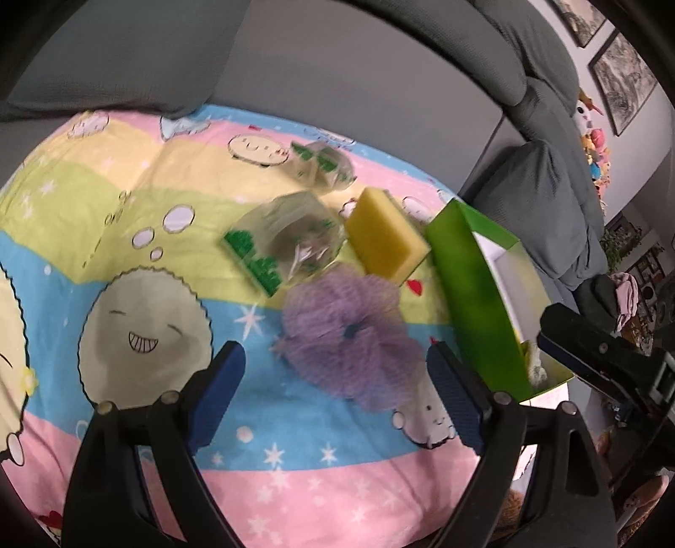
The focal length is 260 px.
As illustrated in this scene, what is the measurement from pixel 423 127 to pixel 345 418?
2.058ft

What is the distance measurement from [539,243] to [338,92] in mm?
700

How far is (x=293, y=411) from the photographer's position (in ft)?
0.513

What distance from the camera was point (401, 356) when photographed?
184mm

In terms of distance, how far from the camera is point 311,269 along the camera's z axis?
0.651 ft

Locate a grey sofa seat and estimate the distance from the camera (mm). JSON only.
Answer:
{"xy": [338, 72], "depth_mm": 418}

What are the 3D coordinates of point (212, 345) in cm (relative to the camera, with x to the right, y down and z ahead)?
(-8.8, 4.9, 15.9)

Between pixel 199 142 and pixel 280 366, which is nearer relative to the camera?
pixel 280 366

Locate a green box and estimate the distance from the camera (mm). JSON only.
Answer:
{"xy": [473, 287], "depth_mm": 262}

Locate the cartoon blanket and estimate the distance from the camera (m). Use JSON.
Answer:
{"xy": [127, 219], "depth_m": 0.179}

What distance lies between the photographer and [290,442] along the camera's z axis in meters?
0.142

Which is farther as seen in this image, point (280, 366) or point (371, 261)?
point (371, 261)

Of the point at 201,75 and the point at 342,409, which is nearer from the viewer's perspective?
the point at 342,409

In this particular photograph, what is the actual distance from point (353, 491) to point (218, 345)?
14.1 cm

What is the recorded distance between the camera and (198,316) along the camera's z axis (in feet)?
0.544

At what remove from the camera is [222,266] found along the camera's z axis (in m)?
0.197

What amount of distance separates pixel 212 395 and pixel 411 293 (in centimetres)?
23.3

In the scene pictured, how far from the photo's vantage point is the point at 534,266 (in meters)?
0.707

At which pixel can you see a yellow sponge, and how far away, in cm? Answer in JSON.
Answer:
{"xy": [386, 234], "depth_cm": 23.1}

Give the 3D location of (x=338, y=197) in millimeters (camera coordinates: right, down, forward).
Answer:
(-2, -102, 334)

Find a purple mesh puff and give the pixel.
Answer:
(350, 333)

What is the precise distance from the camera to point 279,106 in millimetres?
446
